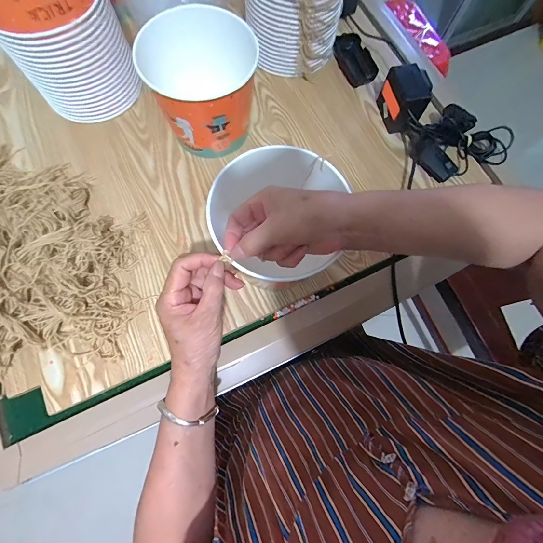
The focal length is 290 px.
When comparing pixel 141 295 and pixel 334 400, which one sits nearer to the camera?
pixel 334 400

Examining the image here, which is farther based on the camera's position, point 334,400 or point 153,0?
point 153,0

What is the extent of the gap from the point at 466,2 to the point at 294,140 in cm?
222.6

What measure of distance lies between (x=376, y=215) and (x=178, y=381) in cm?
25.2

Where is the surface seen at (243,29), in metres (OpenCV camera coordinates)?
(-0.036, -0.317, 0.380)

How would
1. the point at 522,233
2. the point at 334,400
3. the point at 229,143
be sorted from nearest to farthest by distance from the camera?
the point at 522,233 → the point at 334,400 → the point at 229,143

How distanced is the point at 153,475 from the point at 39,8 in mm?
555

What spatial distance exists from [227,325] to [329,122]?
0.403m

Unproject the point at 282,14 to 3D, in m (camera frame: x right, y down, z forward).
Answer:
(0.017, -0.409, 0.460)

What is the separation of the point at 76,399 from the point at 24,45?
490mm

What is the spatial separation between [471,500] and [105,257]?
1.503 ft

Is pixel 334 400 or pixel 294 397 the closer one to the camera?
pixel 334 400

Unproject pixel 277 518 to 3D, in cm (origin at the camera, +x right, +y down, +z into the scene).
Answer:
(0.5, 21.3, 24.9)

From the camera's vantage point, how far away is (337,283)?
44.4 centimetres

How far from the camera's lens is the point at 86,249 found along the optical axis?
1.272ft

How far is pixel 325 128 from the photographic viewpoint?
52.3 cm

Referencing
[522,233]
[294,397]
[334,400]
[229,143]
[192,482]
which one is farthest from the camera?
[229,143]

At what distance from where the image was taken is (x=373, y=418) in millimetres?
300

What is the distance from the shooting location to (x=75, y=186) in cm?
44.1

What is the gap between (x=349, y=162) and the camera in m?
0.501

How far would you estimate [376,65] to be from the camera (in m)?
0.544

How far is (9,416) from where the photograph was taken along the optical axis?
378mm

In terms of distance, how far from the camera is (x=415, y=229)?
26.9 centimetres
